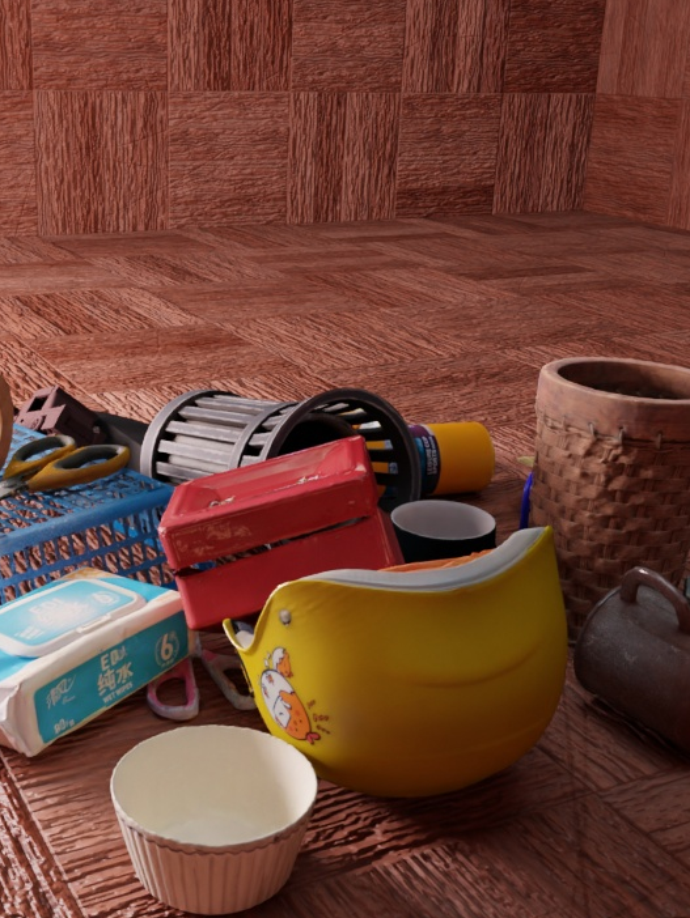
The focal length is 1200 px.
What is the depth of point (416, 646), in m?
0.69
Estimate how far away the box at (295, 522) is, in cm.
86.9
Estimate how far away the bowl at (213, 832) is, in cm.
68.0
